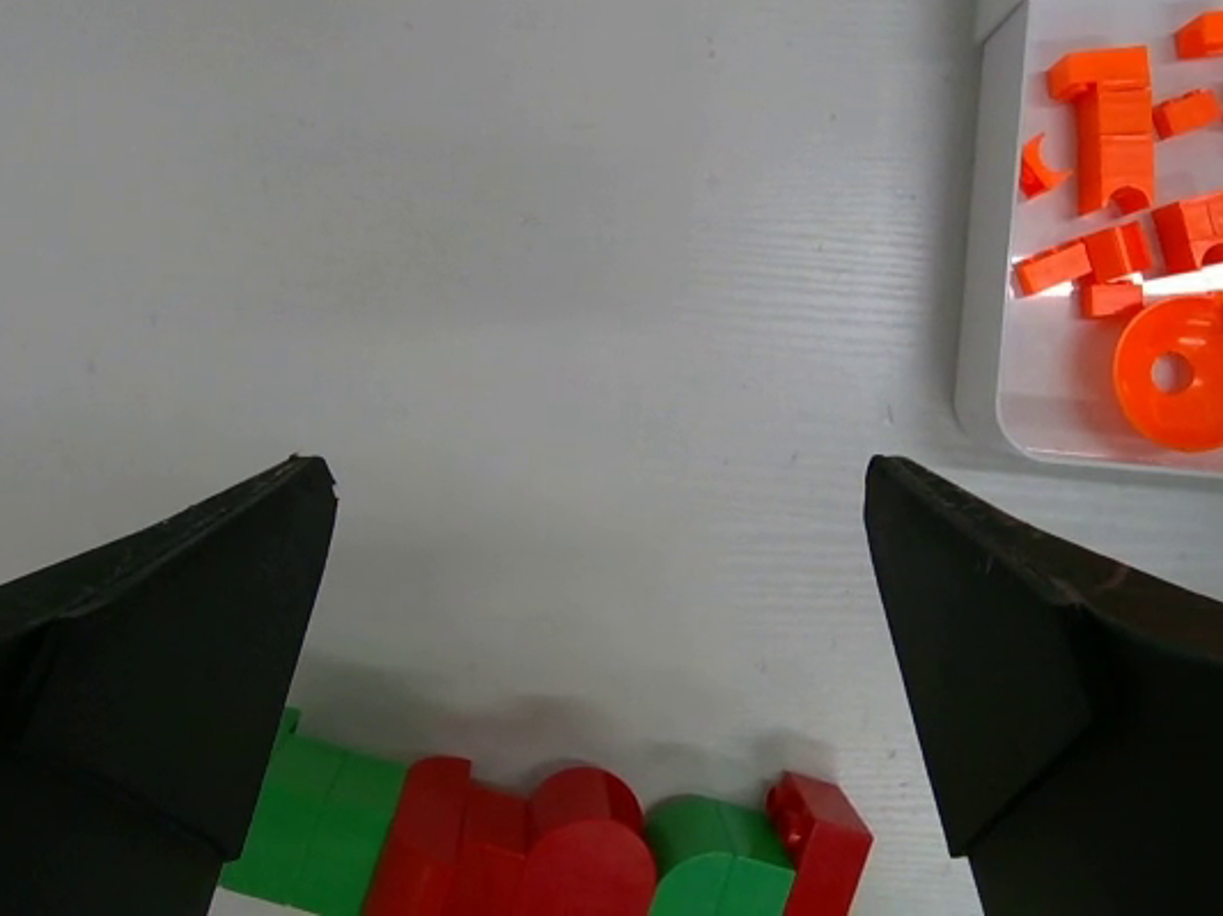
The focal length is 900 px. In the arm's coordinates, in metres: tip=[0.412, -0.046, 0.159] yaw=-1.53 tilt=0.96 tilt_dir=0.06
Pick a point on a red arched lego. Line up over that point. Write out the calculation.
Red arched lego: at (827, 836)
Where the gripper would land: (619, 458)
Error right in the image ≈ 0.061 m
Error up in the image ≈ -0.109 m
Image right, in the arm's axes = (cos(yaw), sin(yaw)) = (cos(-1.53), sin(-1.53)) = (0.041, -0.999)
Image up, in the arm's axes = (-sin(yaw), cos(yaw)) = (0.999, 0.041)
Move = error right × image right + error up × image up = 0.061 × (0.041, -0.999) + (-0.109) × (0.999, 0.041) = (-0.106, -0.065) m
Target = tip + move = (0.412, -0.046) + (-0.106, -0.065) = (0.306, -0.111) m
Length of the move = √((-0.106)² + (-0.065)²) = 0.124 m
Lined up to begin with (within 0.02 m)? 0.124 ≥ 0.02, so no
